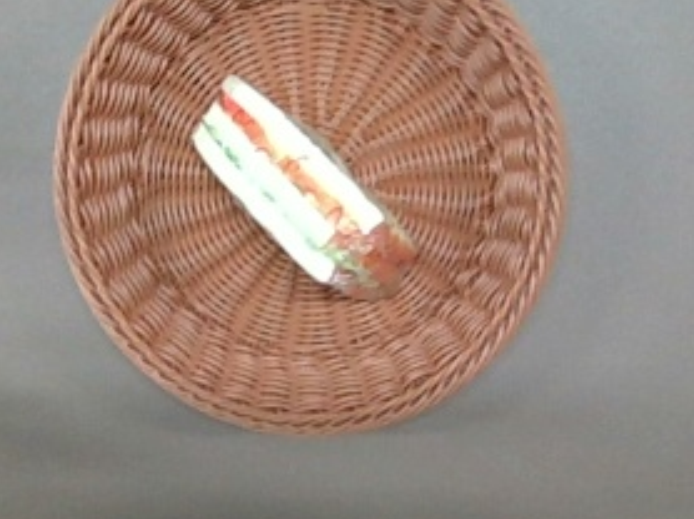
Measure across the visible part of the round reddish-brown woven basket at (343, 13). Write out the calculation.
True size ≈ 28.9 cm
Opposite edges: (56, 172), (562, 172)
Apparent size = 562 − 56 = 506 px
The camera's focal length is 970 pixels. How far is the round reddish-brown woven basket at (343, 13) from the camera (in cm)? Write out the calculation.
Depth = focal length × true size / apparent size = 970 × 28.9 / 506 = 55.4 cm
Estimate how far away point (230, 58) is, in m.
0.58
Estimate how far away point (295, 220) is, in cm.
50.5
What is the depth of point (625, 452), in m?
0.65
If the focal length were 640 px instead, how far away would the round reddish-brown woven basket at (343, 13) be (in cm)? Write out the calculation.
Depth = focal length × true size / apparent size = 640 × 28.9 / 506 = 36.6 cm
